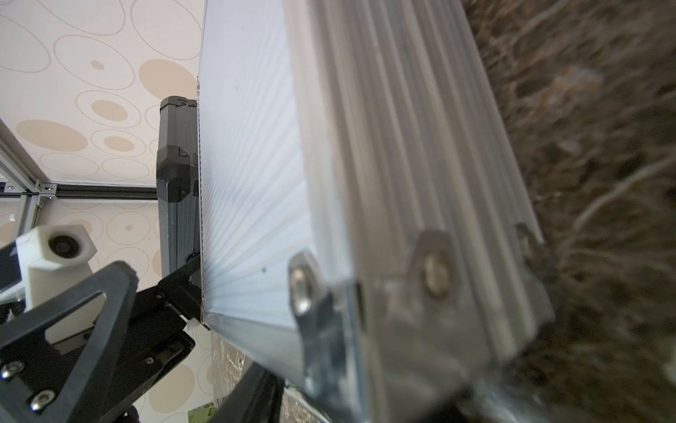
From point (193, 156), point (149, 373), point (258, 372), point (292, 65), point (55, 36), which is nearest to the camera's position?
point (292, 65)

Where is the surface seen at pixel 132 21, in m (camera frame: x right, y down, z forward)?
(-0.342, -0.295, 0.395)

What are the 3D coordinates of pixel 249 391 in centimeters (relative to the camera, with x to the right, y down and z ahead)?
(-2.3, 4.5, 6.3)

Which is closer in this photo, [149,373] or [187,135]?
[149,373]

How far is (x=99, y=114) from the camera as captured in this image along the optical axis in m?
0.53

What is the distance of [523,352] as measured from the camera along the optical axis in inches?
2.58

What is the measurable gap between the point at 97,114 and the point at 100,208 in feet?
1.13

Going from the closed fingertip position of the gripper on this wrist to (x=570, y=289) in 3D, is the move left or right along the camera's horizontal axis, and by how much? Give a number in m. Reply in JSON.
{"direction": "right", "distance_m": 0.057}

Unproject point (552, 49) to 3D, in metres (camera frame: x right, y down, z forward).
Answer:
(0.056, -0.039, 0.061)

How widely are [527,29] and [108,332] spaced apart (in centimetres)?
20.7

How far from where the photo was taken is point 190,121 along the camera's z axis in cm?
36.5

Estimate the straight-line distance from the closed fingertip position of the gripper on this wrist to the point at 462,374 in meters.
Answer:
0.06

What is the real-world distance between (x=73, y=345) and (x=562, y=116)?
276mm

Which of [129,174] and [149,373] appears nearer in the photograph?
[149,373]

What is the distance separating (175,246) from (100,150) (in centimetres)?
49.7

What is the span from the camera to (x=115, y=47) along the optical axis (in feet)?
1.38

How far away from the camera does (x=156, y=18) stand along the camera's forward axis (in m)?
0.40

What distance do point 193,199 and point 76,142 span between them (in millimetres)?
534

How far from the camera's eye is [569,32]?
0.06 meters

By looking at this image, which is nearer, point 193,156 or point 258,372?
point 258,372

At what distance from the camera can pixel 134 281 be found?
12.6cm

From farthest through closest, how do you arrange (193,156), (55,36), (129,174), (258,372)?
(129,174) > (55,36) > (193,156) > (258,372)

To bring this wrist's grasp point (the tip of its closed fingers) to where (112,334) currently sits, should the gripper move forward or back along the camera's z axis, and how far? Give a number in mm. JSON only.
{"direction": "forward", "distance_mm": 26}

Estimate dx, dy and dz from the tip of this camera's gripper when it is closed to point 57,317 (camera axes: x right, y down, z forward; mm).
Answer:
(-146, 2, 28)

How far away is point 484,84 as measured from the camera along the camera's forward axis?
7.1 cm

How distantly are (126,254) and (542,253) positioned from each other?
3.155ft

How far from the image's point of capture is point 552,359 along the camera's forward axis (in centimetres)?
6.1
